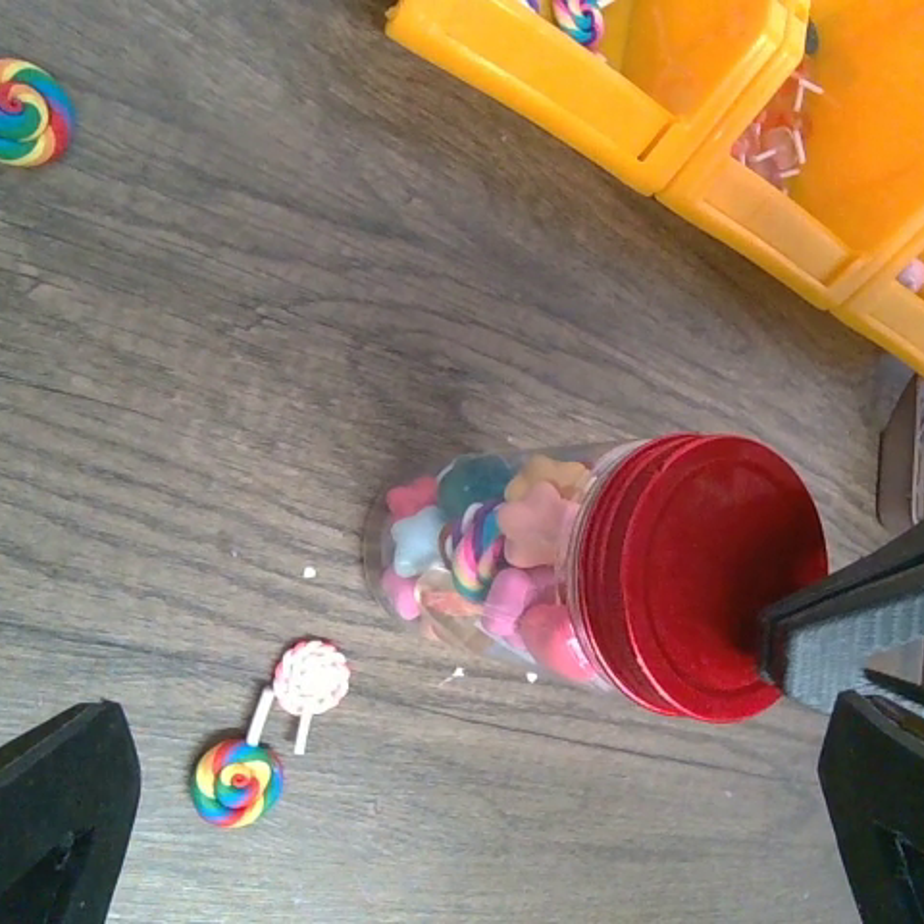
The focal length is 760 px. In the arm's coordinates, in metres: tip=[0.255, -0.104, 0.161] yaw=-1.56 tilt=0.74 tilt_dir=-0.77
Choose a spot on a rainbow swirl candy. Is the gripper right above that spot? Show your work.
Rainbow swirl candy: pixel (16, 110)
Going straight down, the gripper lands at: (200, 615)
Error right in the picture ≈ -0.052 m
Error up in the picture ≈ 0.137 m
Picture right, in the arm's axes = (cos(yaw), sin(yaw)) = (cos(-1.56), sin(-1.56)) = (0.011, -1.000)
Picture up, in the arm's axes = (-sin(yaw), cos(yaw)) = (1.000, 0.011)
Move = error right × picture right + error up × picture up = -0.052 × (0.011, -1.000) + 0.137 × (1.000, 0.011) = (0.136, 0.054) m
Goal = tip + move = (0.255, -0.104) + (0.136, 0.054) = (0.391, -0.050) m
Length of the move = √(0.136² + 0.054²) = 0.146 m
Lined up (within 0.02 m)? 0.146 ≥ 0.02, so no
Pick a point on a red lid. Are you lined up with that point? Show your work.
Red lid: pixel (701, 530)
Going straight down, the gripper lands at: (200, 615)
Error right in the picture ≈ 0.075 m
Error up in the picture ≈ 0.025 m
Picture right, in the arm's axes = (cos(yaw), sin(yaw)) = (cos(-1.56), sin(-1.56)) = (0.011, -1.000)
Picture up, in the arm's axes = (-sin(yaw), cos(yaw)) = (1.000, 0.011)
Move = error right × picture right + error up × picture up = 0.075 × (0.011, -1.000) + 0.025 × (1.000, 0.011) = (0.026, -0.075) m
Goal = tip + move = (0.255, -0.104) + (0.026, -0.075) = (0.281, -0.179) m
Length of the move = √(0.026² + (-0.075)²) = 0.079 m
Lined up (within 0.02 m)? 0.079 ≥ 0.02, so no
